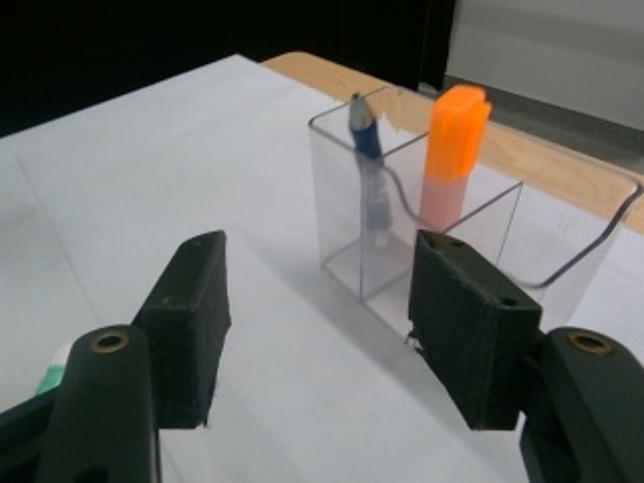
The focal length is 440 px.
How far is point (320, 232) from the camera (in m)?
0.259
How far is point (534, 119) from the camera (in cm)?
156.0
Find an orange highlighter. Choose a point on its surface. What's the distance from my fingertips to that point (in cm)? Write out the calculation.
Where the fingertips would meet: at (315, 266), depth ≈ 11.2 cm
Orange highlighter: at (461, 107), depth ≈ 17.8 cm
Ahead = object depth - fingertip depth = 17.8 - 11.2 = 6.6 cm
Right of the fingertips ≈ 6.5 cm
Down from the fingertips ≈ -6.1 cm
Straight-line distance = sqrt(ahead^2 + right^2 + down^2) = sqrt(6.6^2 + 6.5^2 + (-6.1)^2) = 11.1 cm
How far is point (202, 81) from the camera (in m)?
0.528
